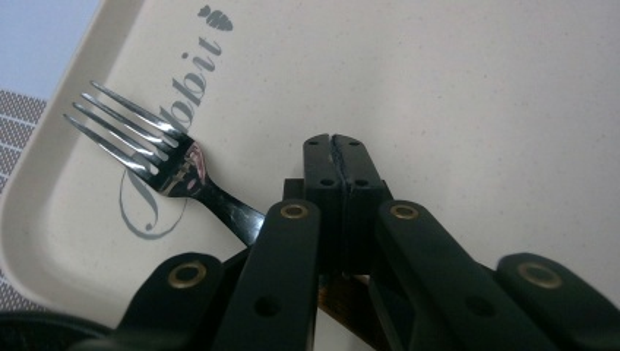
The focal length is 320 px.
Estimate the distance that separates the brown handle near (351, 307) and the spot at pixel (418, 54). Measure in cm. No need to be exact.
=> About 9 centimetres.
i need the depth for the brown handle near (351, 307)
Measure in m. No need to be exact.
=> It's about 0.08 metres away.
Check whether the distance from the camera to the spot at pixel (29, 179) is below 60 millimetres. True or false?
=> False.
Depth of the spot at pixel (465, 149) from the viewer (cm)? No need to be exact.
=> Close to 10 centimetres.
